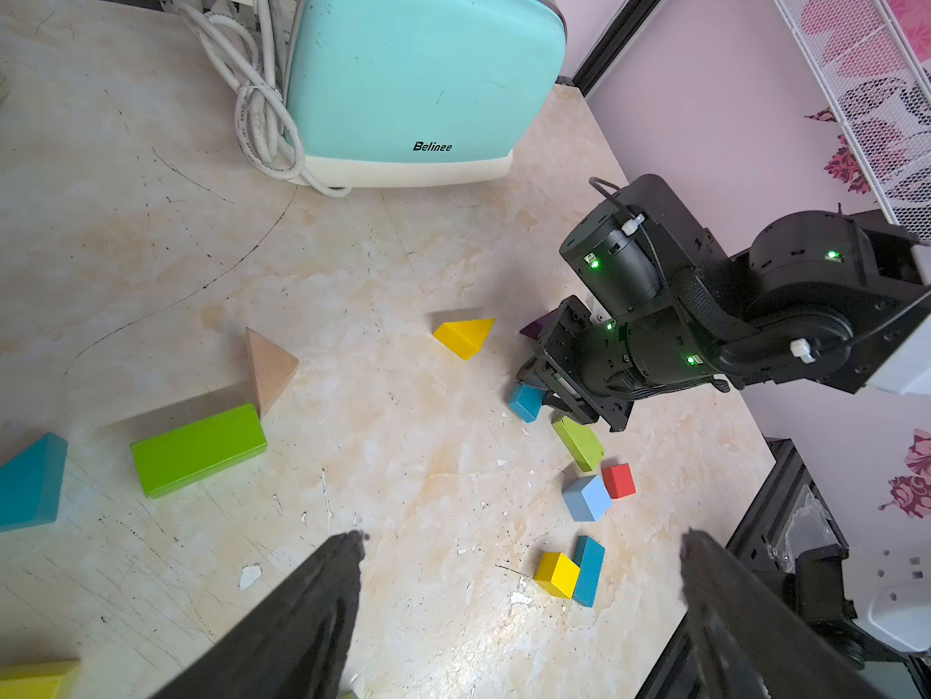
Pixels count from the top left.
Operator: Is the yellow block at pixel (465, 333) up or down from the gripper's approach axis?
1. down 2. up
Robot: 1. down
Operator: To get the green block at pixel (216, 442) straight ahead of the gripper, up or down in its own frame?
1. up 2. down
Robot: 2. down
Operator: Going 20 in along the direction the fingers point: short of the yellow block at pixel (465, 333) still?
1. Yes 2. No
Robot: 2. No
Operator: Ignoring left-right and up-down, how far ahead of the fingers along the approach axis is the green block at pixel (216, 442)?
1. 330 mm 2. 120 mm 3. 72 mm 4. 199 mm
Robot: 2. 120 mm
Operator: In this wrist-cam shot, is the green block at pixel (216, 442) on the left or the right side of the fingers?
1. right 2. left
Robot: 2. left
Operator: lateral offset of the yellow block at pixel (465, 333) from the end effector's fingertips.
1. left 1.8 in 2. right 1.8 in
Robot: 1. left 1.8 in
